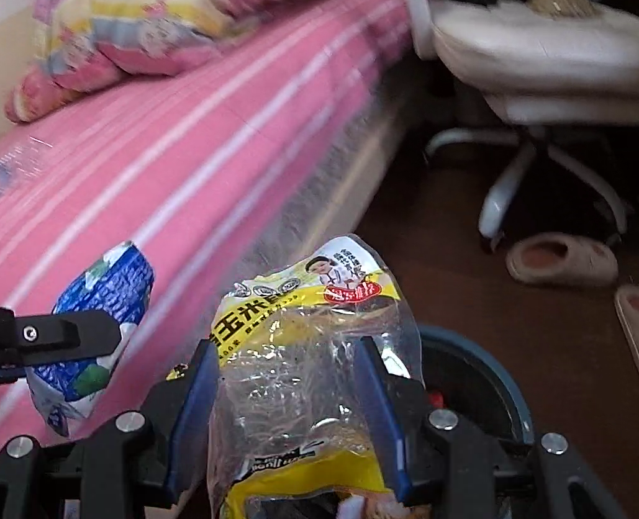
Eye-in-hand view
Prompt: i need the depth for the surface at (204,9)
(Unit: cm)
Response: 55.5 cm

Prompt: Give me the range from the camera to the surface at (326,324). (Unit: cm)
Response: 14.3 cm

Prompt: Give an estimate of the distance between the yellow bag at pixel (303,392) and the surface at (56,279). (Unit: cm)
Response: 31.3 cm

